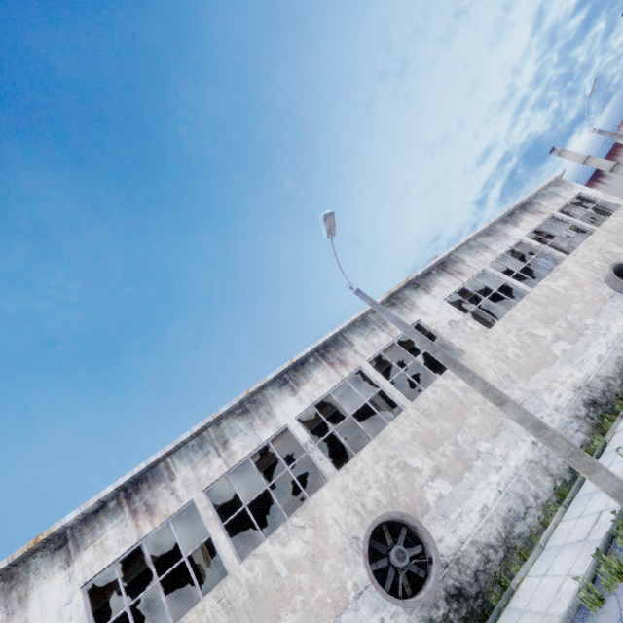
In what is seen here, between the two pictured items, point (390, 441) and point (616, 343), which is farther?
point (616, 343)

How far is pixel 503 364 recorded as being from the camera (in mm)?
13727

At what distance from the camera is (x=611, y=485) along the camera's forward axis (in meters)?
6.67

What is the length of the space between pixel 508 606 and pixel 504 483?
11.4 feet

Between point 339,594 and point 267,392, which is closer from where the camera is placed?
point 339,594

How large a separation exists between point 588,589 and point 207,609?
9.50 m

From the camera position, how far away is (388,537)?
1016 centimetres

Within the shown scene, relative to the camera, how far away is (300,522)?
33.8 ft

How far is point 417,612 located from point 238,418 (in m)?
8.25

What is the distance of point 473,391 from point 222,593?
37.0 feet

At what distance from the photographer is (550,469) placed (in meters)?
11.0

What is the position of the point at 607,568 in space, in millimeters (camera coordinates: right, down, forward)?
(5431, 4699, 5707)

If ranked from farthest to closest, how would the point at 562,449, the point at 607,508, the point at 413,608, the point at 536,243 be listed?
the point at 536,243 > the point at 413,608 > the point at 607,508 > the point at 562,449

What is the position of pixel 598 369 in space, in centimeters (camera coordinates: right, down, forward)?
(1229, 248, 1336)

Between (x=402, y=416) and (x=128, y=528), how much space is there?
10428mm

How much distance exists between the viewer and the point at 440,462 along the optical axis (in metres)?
11.3

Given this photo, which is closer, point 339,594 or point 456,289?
point 339,594

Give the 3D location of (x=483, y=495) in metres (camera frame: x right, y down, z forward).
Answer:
(5.82, 6.25, 10.55)

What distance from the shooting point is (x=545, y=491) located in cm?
1055

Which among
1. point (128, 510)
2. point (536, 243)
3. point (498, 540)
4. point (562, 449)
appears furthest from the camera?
point (536, 243)

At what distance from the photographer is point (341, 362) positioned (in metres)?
14.2

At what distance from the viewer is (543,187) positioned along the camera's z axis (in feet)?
74.2

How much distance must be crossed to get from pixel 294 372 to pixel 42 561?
1027 cm
